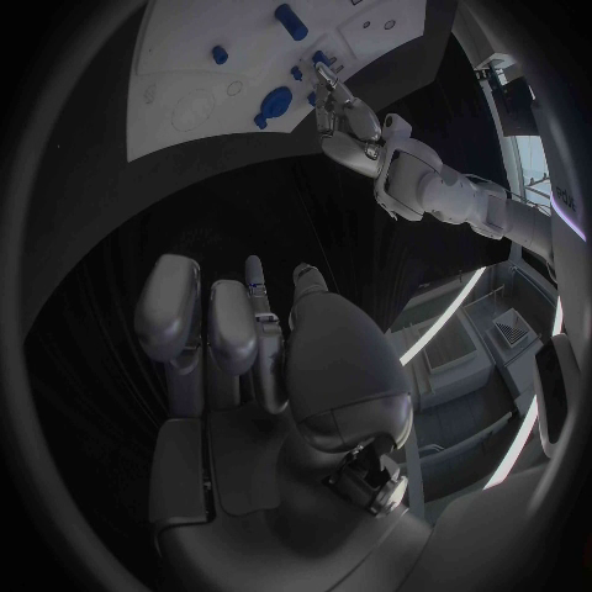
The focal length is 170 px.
Query: How do the spot at pixel (167,163) and the spot at pixel (250,138) compare, which is closer to the camera?
(A) the spot at pixel (250,138) (B) the spot at pixel (167,163)
Result: B
Query: How do the spot at pixel (209,160) and the spot at pixel (263,119) compare, which is closer to the camera?
(A) the spot at pixel (209,160) (B) the spot at pixel (263,119)
Result: B
Query: How do the spot at pixel (300,148) and the spot at pixel (205,165) compare, which is closer to the camera?
(A) the spot at pixel (300,148) (B) the spot at pixel (205,165)
Result: B
Query: Tell me if the spot at pixel (306,109) is beyond 23 inches from the camera.
(A) No (B) Yes
Result: A
Query: How far apart are the spot at pixel (300,148) and the spot at pixel (250,138) in real space, point to point?
(A) 6.2 inches (B) 11.3 inches
Result: B
Query: I need the actual distance from the spot at pixel (306,109) to the spot at pixel (209,160), not the on-screen one.
(A) 3.1 inches (B) 9.6 inches (C) 16.8 inches (D) 5.5 inches
Result: B
